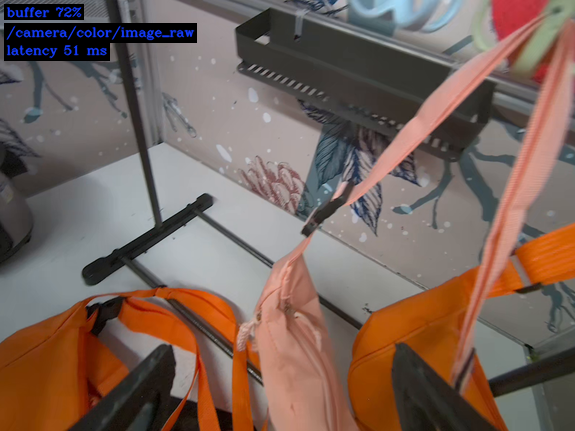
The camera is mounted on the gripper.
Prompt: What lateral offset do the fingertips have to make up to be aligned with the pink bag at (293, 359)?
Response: right 0.5 inches

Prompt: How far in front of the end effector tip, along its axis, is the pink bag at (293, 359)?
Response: 5.0 inches

